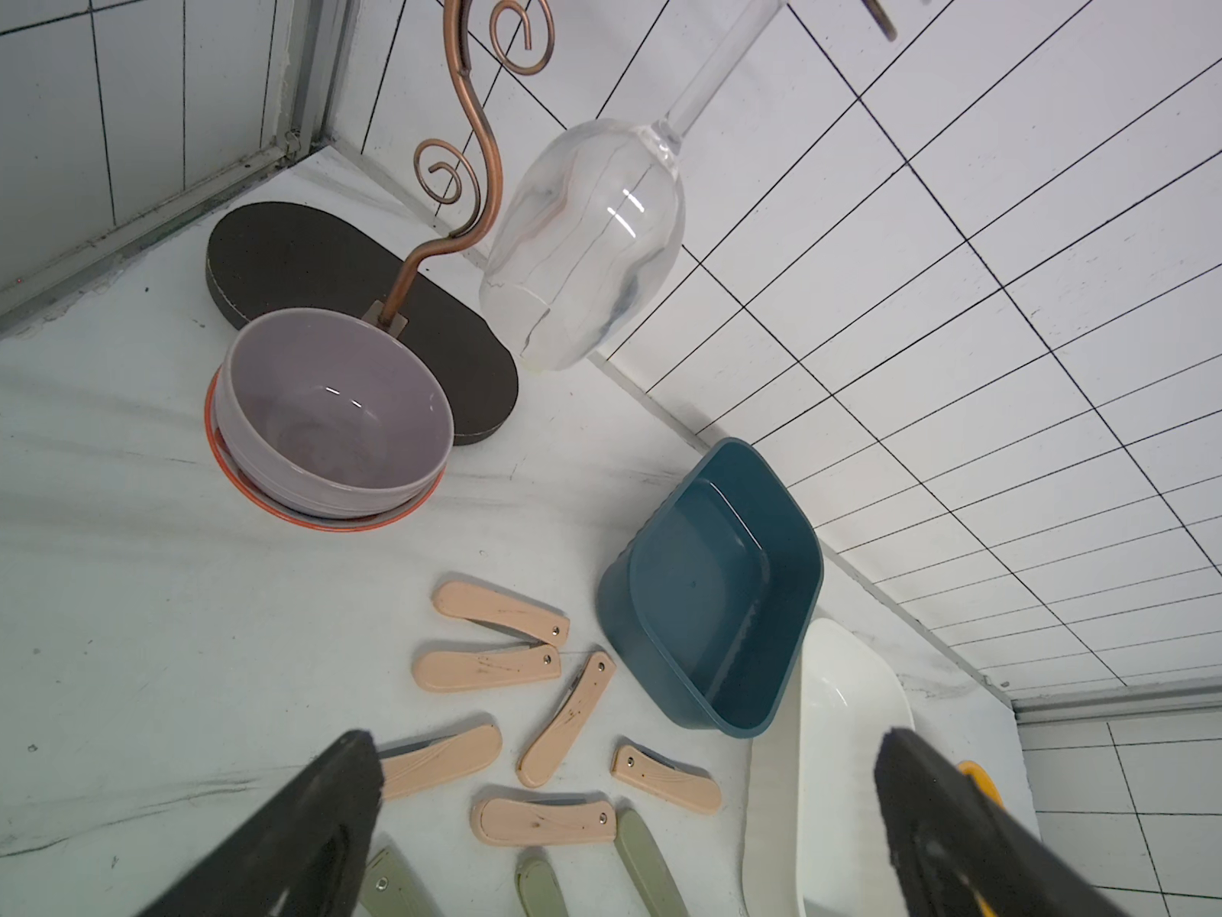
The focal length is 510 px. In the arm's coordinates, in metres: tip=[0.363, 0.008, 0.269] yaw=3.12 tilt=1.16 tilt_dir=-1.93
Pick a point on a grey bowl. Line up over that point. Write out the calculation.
Grey bowl: at (332, 413)
Where the gripper would land: (314, 794)
Offset right in the image ≈ -0.051 m, ignoring height (the point only appears right of the landing spot because of the viewpoint)
Offset up in the image ≈ 0.181 m
Image right, in the arm's axes = (cos(yaw), sin(yaw)) = (cos(3.12), sin(3.12)) = (-1.000, 0.022)
Image up, in the arm's axes = (-sin(yaw), cos(yaw)) = (-0.022, -1.000)
Move = offset right × image right + offset up × image up = -0.051 × (-1.000, 0.022) + 0.181 × (-0.022, -1.000) = (0.047, -0.182) m
Target = tip + move = (0.363, 0.008) + (0.047, -0.182) = (0.410, -0.174) m
Length of the move = √(0.047² + (-0.182)²) = 0.188 m
Lined up to begin with (within 0.02 m)? 0.188 ≥ 0.02, so no
